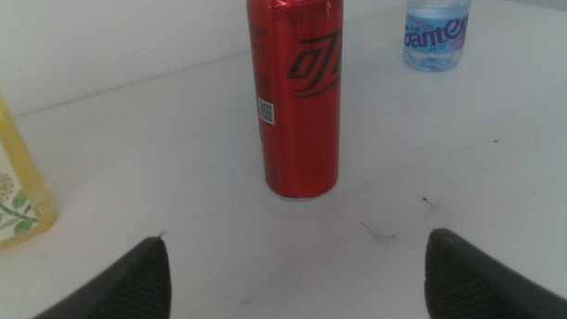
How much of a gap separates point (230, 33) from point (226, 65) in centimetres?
4.4

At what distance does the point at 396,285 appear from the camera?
24.1 centimetres

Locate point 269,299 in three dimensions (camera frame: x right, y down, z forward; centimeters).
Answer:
(-0.8, 8.0, 24.2)

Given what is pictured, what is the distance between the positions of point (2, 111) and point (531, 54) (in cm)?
51.9

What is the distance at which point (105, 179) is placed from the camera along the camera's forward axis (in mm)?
356

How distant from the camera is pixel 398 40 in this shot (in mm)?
559

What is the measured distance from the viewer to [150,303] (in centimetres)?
10.4

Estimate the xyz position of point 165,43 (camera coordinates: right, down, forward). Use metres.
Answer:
(-0.144, -0.142, 0.516)

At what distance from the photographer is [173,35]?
1.694 ft

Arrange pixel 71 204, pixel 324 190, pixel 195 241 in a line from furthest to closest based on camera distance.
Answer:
pixel 71 204 → pixel 324 190 → pixel 195 241

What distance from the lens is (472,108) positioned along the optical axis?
398mm

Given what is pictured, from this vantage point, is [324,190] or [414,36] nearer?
[324,190]

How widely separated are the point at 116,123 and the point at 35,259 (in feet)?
0.611

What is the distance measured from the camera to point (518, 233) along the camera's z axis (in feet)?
0.868

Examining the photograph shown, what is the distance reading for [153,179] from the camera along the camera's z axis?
1.147 ft

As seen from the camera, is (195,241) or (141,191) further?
(141,191)

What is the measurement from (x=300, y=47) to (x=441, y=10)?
255 mm

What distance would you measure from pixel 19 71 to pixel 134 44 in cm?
12.2

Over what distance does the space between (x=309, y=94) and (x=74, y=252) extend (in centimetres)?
19.1

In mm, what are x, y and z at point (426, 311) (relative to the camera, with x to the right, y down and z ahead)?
(77, 81, 226)

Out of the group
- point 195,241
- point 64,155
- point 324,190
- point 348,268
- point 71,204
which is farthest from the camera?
point 64,155

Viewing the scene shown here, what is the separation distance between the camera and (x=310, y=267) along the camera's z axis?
25.8cm

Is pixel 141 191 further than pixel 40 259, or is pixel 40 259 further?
pixel 141 191
